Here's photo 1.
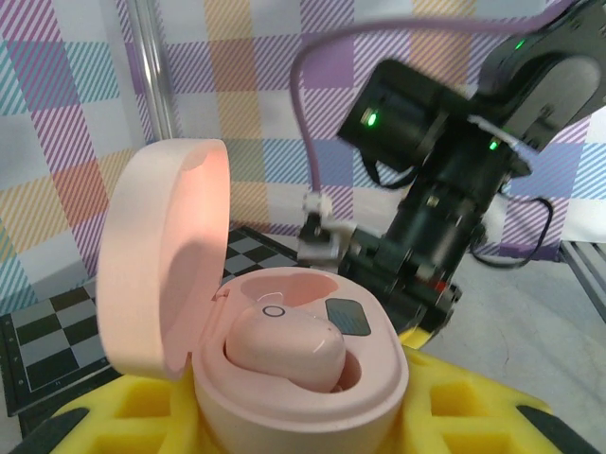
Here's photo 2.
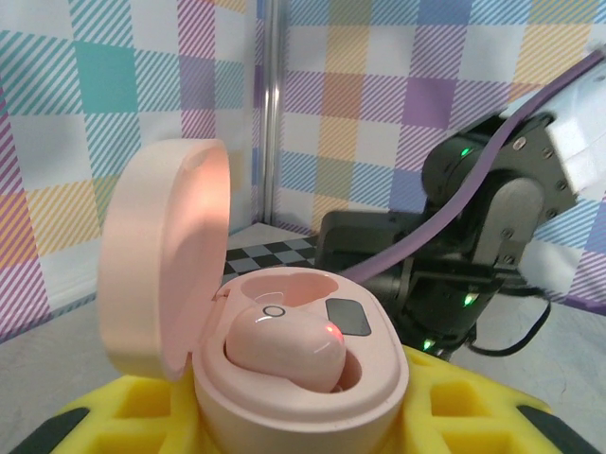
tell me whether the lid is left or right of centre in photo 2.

Left.

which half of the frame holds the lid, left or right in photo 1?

Left.

